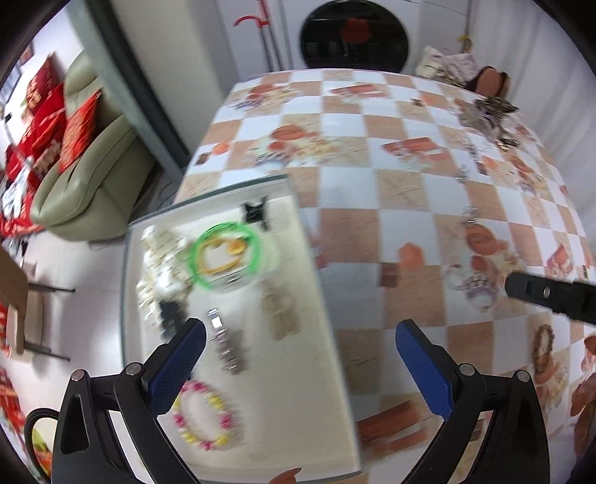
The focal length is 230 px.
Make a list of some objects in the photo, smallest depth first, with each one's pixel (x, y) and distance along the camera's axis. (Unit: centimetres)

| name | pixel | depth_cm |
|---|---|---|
| pink and yellow bracelet | [225, 419] | 16.3 |
| white tray | [289, 403] | 17.0 |
| silver hair clip | [226, 352] | 18.6 |
| green bangle | [253, 240] | 22.5 |
| silver hair clip | [470, 213] | 22.6 |
| gold bracelet | [237, 246] | 22.8 |
| silver hair clip | [462, 176] | 24.9 |

